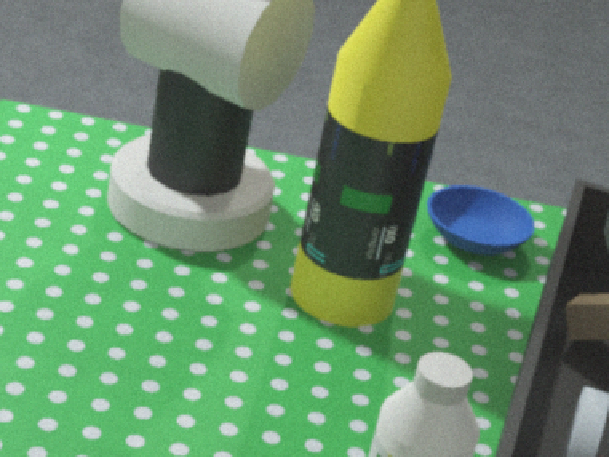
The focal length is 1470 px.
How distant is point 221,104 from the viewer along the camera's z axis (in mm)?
1034

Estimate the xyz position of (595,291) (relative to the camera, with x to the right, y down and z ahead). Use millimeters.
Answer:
(221, 48, 1119)

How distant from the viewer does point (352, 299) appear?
3.334ft

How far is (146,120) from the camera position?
2606mm

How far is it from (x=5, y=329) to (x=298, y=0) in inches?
11.82

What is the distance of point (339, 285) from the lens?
101.1 centimetres

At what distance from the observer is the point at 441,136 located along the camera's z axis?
2.754 meters

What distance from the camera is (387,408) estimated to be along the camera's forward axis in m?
0.815

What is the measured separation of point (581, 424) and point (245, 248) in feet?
1.036

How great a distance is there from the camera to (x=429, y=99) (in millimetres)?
941

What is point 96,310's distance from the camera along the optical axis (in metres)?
0.992

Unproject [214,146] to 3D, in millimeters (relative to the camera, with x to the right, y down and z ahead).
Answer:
(-64, -59, 1052)

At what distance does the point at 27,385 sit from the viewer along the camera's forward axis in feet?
3.000

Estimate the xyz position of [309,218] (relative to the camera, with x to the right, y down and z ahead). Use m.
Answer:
(0.003, -0.007, 1.011)
